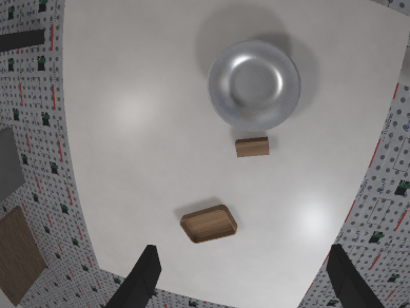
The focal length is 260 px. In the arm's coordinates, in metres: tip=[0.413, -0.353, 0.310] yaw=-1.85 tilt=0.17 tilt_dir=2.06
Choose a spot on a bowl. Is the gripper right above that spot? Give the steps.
Bowl: pixel (253, 86)
Where the gripper would land: (264, 122)
Gap right in the picture ≈ -0.018 m
Gap up in the picture ≈ 0.050 m
Picture right, in the arm's axes = (cos(yaw), sin(yaw)) = (cos(-1.85), sin(-1.85)) = (-0.276, -0.961)
Picture up, in the arm's axes = (-sin(yaw), cos(yaw)) = (0.961, -0.276)
Move = gap right × picture right + gap up × picture up = -0.018 × (-0.276, -0.961) + 0.050 × (0.961, -0.276) = (0.053, 0.003) m
Target = tip + move = (0.413, -0.353) + (0.053, 0.003) = (0.466, -0.350) m
Distance to move = √(0.053² + 0.003²) = 0.053 m
Lined up (within 0.02 m)? 0.053 ≥ 0.02, so no
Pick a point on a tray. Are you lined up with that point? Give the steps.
Tray: pixel (209, 224)
Where the gripper would land: (264, 122)
Gap right in the picture ≈ -0.101 m
Gap up in the picture ≈ -0.214 m
Picture right, in the arm's axes = (cos(yaw), sin(yaw)) = (cos(-1.85), sin(-1.85)) = (-0.276, -0.961)
Picture up, in the arm's axes = (-sin(yaw), cos(yaw)) = (0.961, -0.276)
Move = gap right × picture right + gap up × picture up = -0.101 × (-0.276, -0.961) + (-0.214) × (0.961, -0.276) = (-0.178, 0.156) m
Target = tip + move = (0.413, -0.353) + (-0.178, 0.156) = (0.235, -0.197) m
Distance to move = √((-0.178)² + 0.156²) = 0.237 m
Lined up (within 0.02 m)? 0.237 ≥ 0.02, so no
